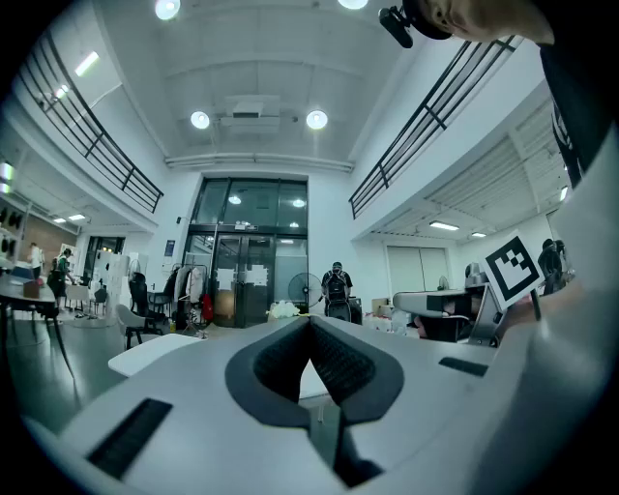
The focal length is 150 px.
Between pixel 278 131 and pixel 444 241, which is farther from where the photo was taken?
pixel 444 241

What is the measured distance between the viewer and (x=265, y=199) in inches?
186.48

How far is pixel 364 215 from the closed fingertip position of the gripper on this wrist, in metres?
4.00

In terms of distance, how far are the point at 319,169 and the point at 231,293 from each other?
499.0 cm

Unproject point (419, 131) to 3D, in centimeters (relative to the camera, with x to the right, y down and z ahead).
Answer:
(203.0, -210.2, 188.3)

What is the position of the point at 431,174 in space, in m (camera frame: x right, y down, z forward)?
(1.868, -1.078, 1.701)

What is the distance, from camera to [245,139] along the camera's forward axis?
4441mm

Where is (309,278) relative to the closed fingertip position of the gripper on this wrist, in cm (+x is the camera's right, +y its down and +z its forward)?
(1.3, 84.3, 376.3)

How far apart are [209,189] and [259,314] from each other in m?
4.55

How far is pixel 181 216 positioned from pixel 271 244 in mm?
3028

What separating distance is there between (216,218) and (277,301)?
3247mm

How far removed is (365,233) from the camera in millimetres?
3859

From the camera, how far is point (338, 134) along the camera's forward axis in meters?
3.92

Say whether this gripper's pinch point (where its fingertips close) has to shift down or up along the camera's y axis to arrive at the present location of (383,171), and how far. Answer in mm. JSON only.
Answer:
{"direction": "up", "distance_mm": 1806}

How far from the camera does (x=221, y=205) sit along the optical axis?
4316 millimetres

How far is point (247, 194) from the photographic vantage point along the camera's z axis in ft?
15.33

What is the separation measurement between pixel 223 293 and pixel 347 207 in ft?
15.18

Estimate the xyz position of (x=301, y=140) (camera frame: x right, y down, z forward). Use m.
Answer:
(-0.242, -3.682, 4.494)

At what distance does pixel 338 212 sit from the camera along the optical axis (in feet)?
15.22

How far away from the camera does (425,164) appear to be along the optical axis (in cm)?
179.9

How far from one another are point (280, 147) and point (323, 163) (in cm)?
167.8

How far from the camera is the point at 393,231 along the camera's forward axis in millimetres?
4452

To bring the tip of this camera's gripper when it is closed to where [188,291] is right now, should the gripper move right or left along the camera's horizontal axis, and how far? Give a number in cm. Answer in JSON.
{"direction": "left", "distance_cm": 279.3}
